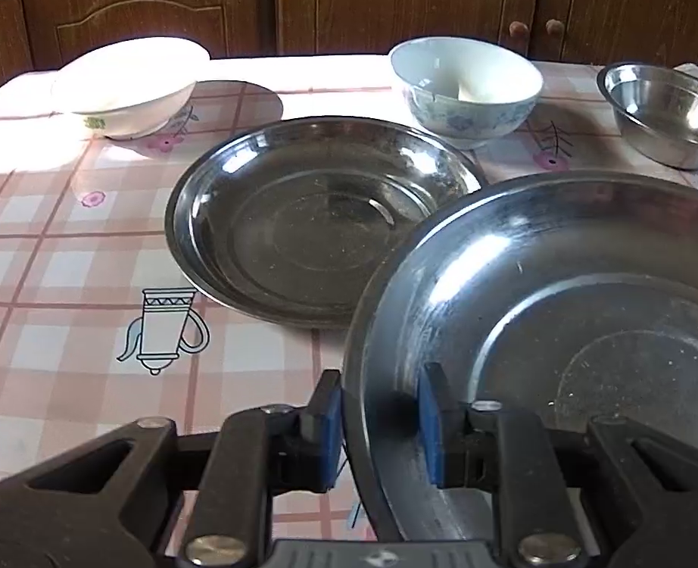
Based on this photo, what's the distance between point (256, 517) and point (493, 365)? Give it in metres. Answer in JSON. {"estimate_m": 0.125}
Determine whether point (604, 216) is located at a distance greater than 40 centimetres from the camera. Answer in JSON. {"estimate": false}
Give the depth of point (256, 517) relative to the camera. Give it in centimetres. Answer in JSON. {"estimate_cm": 7.0}
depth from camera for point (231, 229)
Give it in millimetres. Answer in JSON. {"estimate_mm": 374}
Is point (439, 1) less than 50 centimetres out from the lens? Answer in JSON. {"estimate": false}
